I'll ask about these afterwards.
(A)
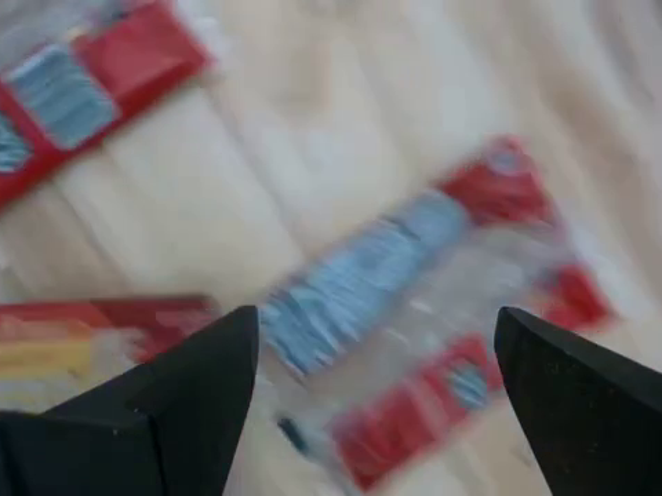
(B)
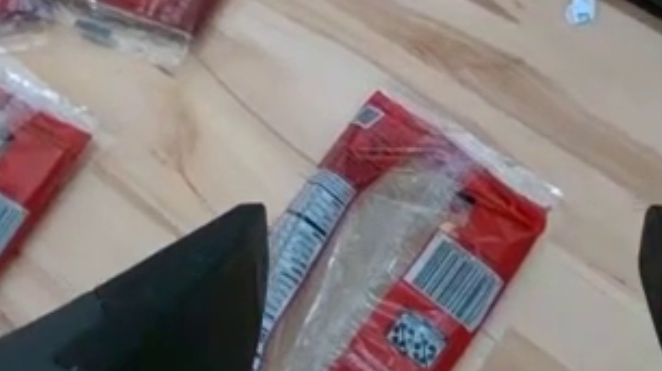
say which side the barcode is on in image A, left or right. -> Left
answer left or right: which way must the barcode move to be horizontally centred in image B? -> Left
